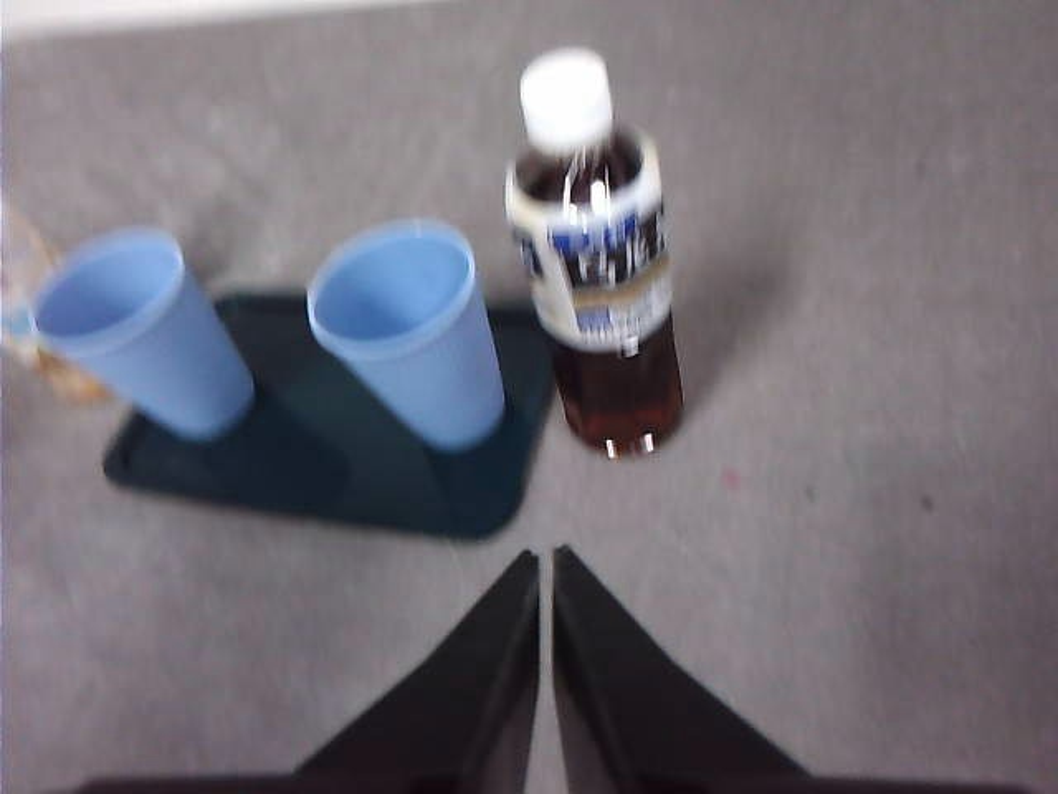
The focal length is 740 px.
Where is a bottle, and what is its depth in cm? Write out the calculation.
Location: (586, 214)
Edge pixels: (523, 260), (665, 245)
Span in the image = √((665 − 523)² + (260 − 245)²) = 143 px
Real span ≈ 5.7 cm
Depth = focal length × real span / span in the image = 740 × 5.7 / 143 = 29.5 cm
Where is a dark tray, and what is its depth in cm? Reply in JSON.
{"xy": [318, 450], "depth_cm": 43.6}
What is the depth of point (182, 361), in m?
0.404
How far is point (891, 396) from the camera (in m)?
0.389
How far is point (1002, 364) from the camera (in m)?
0.387
